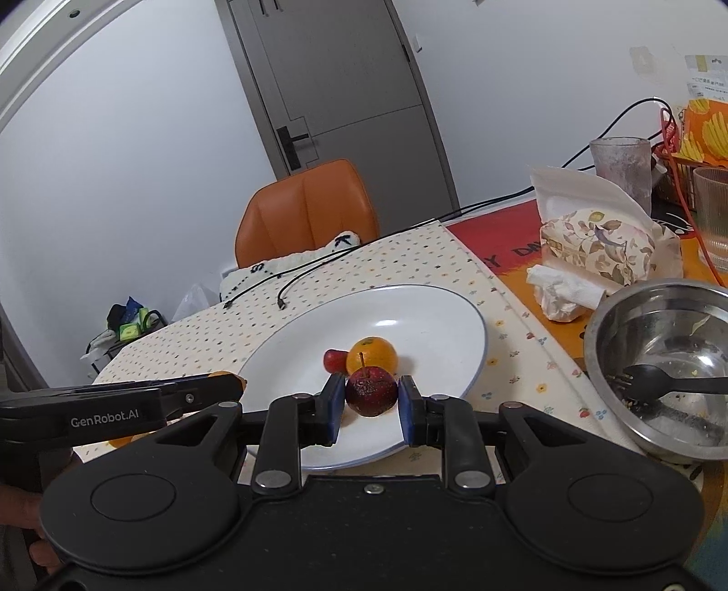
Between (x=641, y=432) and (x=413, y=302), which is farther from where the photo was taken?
(x=413, y=302)

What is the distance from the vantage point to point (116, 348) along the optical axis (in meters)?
1.635

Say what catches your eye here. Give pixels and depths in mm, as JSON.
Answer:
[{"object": "black fork", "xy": [659, 386], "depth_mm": 151}, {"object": "dark red apple", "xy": [371, 390], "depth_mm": 132}, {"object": "steel bowl", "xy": [655, 327], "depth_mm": 167}, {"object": "tissue pack", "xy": [596, 250], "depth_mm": 254}]

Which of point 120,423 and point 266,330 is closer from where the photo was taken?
point 120,423

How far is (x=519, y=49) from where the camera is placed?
2.325 ft

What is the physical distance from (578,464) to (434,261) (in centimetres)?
40.2

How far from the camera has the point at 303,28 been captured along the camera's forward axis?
4.253 feet

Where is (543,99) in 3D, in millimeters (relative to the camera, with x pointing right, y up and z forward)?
(468, 559, 740)

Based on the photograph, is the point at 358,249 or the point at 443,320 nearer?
the point at 443,320

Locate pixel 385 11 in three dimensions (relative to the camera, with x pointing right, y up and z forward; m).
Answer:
(0.056, 1.525, 1.306)

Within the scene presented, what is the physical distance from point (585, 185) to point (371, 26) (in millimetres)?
1731

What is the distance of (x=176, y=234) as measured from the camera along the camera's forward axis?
5.381ft

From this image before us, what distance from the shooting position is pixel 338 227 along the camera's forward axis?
0.932 metres

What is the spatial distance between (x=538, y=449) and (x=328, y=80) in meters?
1.808

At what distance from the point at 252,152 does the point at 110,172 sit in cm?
90.0

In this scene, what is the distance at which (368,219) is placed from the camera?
830mm

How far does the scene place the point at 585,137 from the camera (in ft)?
2.151

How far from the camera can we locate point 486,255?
41.6 cm
